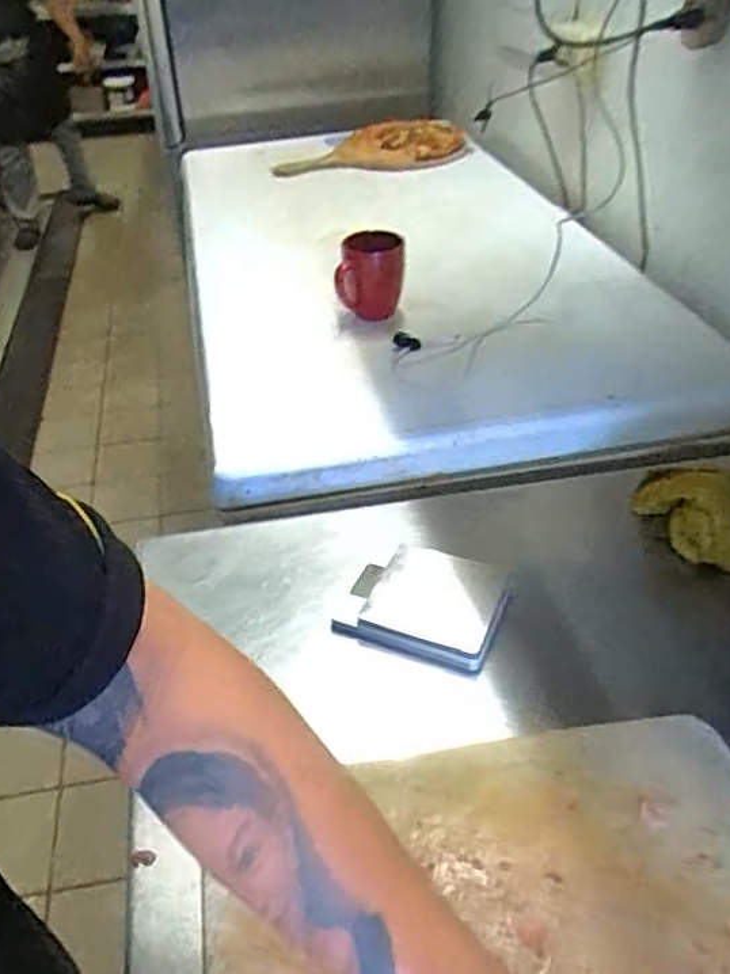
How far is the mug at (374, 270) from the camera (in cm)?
102.9
